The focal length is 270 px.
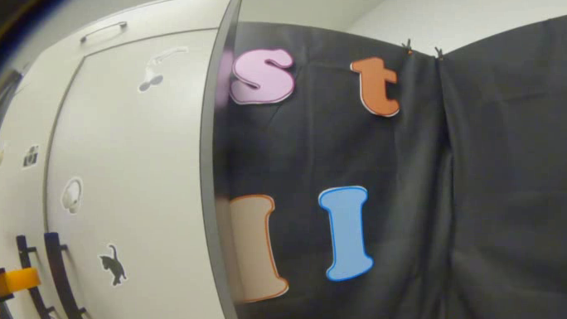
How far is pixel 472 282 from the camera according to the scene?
60.1cm

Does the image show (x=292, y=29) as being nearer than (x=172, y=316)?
No

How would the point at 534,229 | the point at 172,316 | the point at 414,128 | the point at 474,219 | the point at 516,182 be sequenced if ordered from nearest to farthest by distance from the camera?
the point at 172,316
the point at 534,229
the point at 516,182
the point at 474,219
the point at 414,128

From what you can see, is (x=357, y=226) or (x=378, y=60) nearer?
(x=357, y=226)

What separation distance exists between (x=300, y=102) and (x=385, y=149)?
0.312 meters

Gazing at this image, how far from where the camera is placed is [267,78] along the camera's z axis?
77.4 centimetres

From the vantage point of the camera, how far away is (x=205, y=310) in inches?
10.56

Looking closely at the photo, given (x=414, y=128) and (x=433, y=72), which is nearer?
(x=414, y=128)

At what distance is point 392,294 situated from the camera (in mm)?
681

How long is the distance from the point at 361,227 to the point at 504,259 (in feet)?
1.549

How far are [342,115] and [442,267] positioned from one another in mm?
680

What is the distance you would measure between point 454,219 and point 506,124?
1.388 ft

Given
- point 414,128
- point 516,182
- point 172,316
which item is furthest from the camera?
point 414,128

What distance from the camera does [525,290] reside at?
42.4 centimetres

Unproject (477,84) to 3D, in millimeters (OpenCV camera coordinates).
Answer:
(668, -366, 765)

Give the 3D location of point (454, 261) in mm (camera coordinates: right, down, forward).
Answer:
(570, 378, 693)

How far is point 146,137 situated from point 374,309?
31.43 inches

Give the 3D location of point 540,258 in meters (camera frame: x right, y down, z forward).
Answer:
(0.692, 0.274, 0.422)

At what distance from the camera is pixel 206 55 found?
0.369 meters

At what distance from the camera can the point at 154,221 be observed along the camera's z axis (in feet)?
0.944

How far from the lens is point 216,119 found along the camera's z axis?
1.253 ft

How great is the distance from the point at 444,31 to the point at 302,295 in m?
1.649

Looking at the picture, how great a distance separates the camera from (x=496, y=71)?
69.7 centimetres
